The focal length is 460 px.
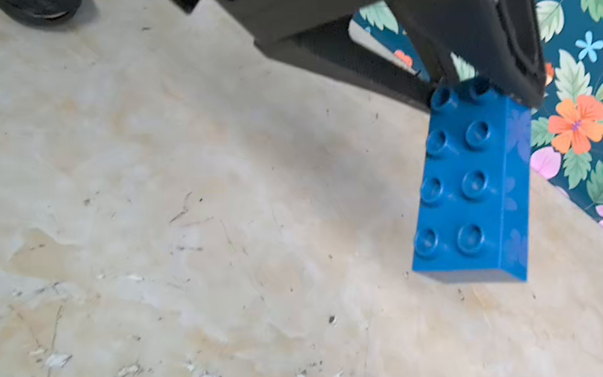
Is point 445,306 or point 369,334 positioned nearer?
point 369,334

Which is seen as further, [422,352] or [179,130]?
[179,130]

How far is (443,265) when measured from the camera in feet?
0.44

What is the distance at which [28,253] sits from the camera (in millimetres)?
322

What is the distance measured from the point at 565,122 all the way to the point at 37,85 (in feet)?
1.82

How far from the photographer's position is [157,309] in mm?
318

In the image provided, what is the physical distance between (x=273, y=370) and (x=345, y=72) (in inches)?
8.79

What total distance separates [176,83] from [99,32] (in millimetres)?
79

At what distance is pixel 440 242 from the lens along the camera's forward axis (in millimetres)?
136

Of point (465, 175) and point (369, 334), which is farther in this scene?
point (369, 334)

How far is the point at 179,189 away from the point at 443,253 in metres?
0.28

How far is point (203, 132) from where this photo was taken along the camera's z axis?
427 millimetres

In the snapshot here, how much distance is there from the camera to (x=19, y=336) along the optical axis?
292mm

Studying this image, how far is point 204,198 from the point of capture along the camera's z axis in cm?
38.2

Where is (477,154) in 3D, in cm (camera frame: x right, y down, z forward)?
(5.6, -1.0, 13.5)

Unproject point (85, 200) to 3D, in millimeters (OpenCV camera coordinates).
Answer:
(-135, 6, 355)

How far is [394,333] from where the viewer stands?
1.144 feet

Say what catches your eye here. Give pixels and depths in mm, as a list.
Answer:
- long blue lego brick (475, 183): 133 mm
